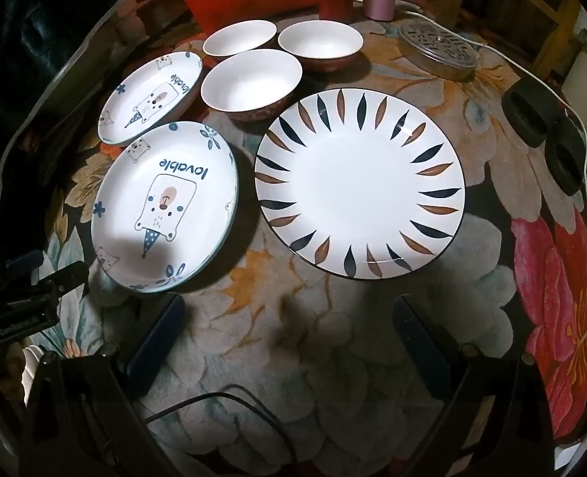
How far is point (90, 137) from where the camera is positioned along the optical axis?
1.000 feet

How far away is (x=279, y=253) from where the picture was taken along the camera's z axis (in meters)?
0.225

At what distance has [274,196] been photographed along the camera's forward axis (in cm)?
21.9

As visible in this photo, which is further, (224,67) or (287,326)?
(224,67)

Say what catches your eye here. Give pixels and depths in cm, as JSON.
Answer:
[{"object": "floral cloth", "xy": [289, 360], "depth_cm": 20.0}]

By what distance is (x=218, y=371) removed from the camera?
0.661 ft

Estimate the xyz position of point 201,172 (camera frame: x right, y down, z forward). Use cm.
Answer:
(-9.7, -6.9, 24.5)

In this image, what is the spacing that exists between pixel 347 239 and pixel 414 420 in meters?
0.193

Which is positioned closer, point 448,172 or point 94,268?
point 448,172

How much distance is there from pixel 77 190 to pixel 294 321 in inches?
15.03

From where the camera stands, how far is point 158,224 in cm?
23.6

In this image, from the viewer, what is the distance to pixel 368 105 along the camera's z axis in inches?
9.30

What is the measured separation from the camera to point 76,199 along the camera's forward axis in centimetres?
27.4

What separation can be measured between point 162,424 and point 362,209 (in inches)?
12.35

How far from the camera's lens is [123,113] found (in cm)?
29.1

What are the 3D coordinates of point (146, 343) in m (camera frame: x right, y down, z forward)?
(-0.052, 0.038, 0.071)

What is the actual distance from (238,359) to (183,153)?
0.744 ft

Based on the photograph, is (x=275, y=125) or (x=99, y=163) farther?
(x=99, y=163)
